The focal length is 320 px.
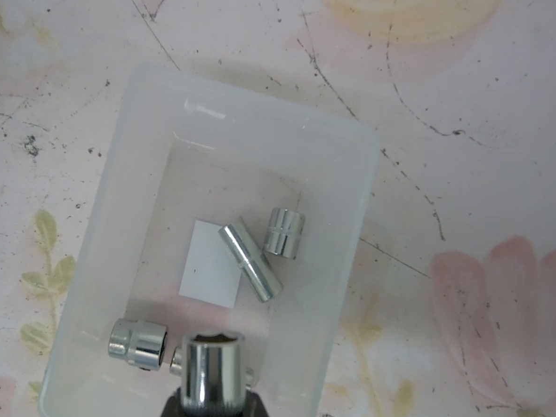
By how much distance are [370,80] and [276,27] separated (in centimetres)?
7.0

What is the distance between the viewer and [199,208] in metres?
0.197

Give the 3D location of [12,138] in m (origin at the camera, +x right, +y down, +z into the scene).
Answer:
(-0.172, -0.044, 0.177)

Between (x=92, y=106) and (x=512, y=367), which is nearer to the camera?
(x=92, y=106)

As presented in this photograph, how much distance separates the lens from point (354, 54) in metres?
0.231

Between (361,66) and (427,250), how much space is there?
11.9cm

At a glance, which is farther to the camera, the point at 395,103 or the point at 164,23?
the point at 395,103

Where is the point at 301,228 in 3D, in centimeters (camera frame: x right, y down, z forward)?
(1.2, 1.2, 19.3)

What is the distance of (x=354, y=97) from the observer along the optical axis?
227 millimetres

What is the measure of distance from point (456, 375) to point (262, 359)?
0.121m

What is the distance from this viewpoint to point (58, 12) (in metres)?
0.193

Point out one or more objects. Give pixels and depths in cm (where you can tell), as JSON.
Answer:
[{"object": "shiny steel socket", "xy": [212, 369], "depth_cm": 7.6}, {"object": "short socket", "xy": [285, 230], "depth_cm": 18.9}, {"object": "long slim socket", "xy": [250, 256], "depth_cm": 18.2}, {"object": "storage box", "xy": [344, 247]}, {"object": "stubby socket", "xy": [139, 348], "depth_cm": 15.6}, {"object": "white label", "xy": [210, 268], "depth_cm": 19.2}]

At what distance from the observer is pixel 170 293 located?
0.186m

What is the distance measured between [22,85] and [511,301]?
0.340 metres

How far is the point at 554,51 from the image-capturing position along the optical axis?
0.849 ft

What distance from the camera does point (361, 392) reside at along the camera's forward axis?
205 mm

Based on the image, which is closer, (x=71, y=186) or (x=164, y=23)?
(x=71, y=186)

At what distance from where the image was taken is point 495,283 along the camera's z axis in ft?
0.760
